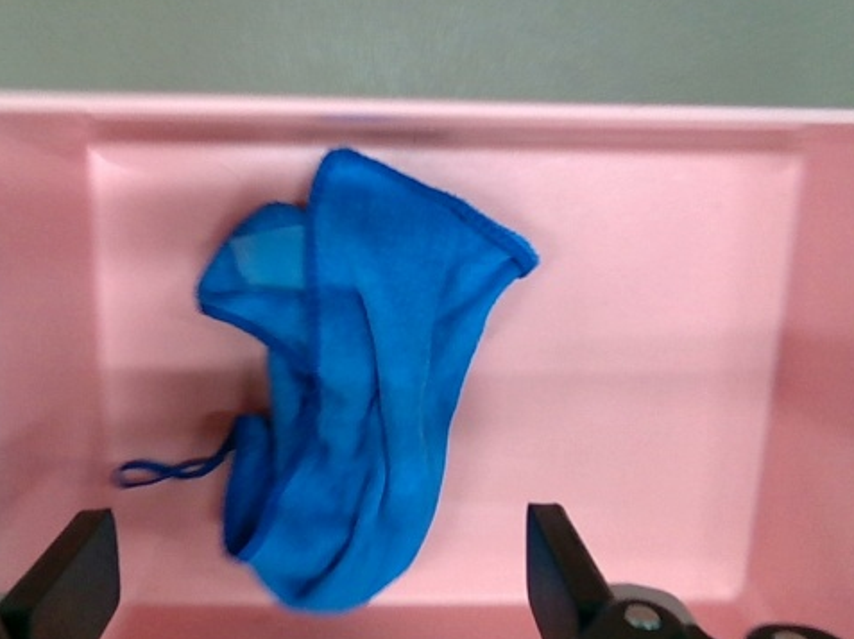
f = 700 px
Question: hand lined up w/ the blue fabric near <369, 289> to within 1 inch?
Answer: nope

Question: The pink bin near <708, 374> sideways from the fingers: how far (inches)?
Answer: 6.5 inches to the right

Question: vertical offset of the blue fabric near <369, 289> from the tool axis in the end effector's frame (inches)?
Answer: 1.5 inches up

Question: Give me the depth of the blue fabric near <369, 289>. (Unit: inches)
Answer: 10.4 inches

